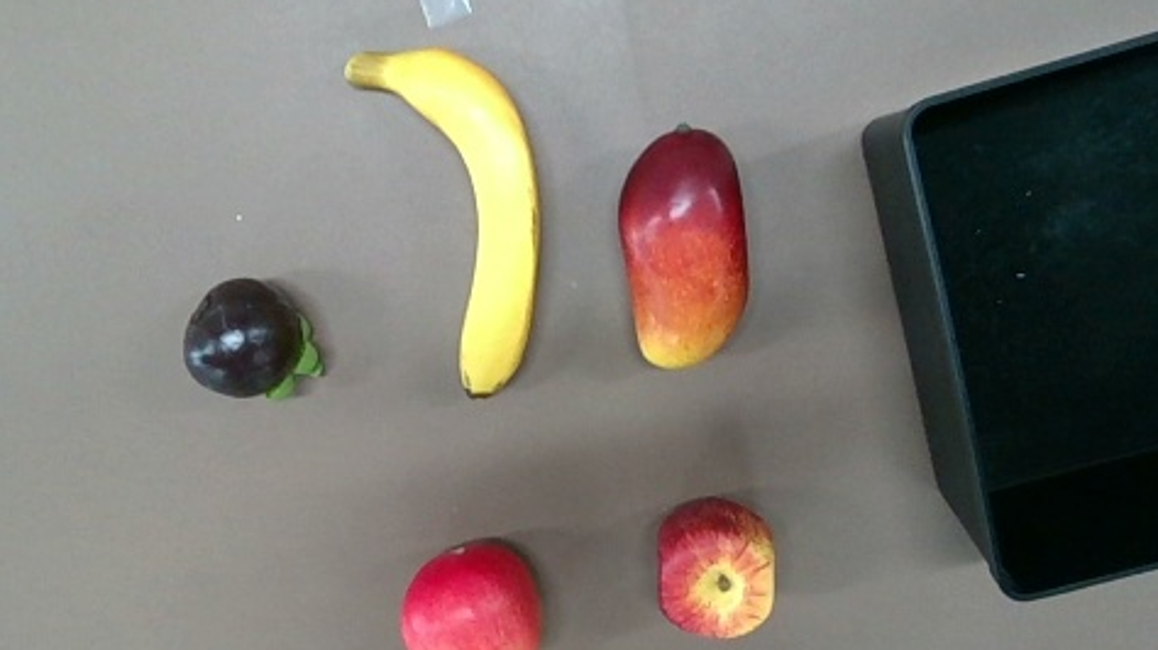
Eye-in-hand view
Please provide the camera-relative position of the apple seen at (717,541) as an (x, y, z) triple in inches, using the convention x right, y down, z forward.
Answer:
3.4, 4.3, 19.2
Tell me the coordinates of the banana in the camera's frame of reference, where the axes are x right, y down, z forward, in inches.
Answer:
-2.1, -4.9, 18.6
